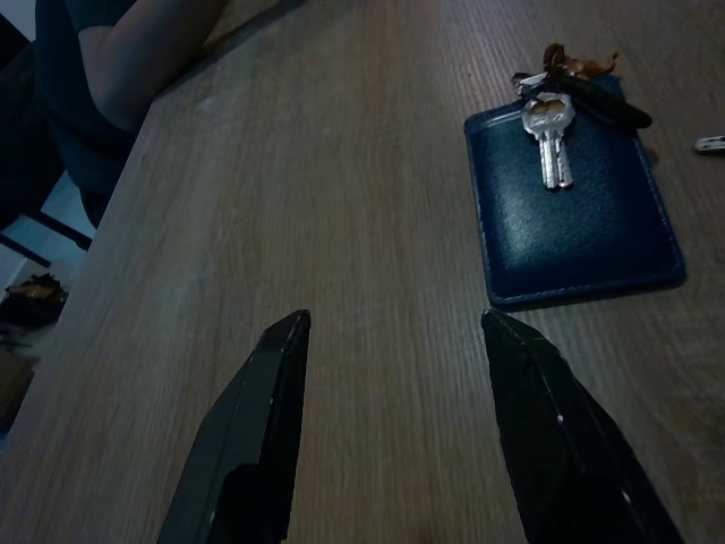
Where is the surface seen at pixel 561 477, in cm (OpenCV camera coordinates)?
(3.2, 3.3, 7.1)

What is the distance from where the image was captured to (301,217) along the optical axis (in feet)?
0.921

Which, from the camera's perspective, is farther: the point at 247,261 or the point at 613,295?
the point at 247,261

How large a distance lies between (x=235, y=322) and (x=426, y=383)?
123 mm

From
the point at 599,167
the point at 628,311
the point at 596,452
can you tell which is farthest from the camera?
the point at 599,167

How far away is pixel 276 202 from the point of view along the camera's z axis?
299 mm

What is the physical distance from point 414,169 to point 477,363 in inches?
4.93

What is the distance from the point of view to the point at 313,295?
0.242 metres

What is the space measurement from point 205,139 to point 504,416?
371mm

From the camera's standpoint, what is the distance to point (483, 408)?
17.4 centimetres

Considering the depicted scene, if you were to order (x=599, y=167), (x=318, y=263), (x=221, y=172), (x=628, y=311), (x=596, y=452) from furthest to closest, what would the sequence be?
(x=221, y=172) > (x=318, y=263) > (x=599, y=167) > (x=628, y=311) > (x=596, y=452)

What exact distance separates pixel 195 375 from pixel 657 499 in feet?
0.757

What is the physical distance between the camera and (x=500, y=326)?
0.102 meters

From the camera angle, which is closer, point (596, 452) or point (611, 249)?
point (596, 452)

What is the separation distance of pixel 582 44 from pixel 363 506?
0.892ft

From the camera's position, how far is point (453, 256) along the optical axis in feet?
0.712

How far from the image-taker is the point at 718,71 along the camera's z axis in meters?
0.210

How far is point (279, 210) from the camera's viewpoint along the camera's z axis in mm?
294

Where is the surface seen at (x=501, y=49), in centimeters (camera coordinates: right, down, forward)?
(9.0, -14.5, 28.7)

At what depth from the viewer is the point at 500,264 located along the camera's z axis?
0.648 ft

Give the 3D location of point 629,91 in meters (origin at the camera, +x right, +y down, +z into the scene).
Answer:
(0.137, -0.093, 0.226)

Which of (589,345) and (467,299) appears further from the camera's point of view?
(467,299)

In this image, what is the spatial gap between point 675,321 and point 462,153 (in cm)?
13.7
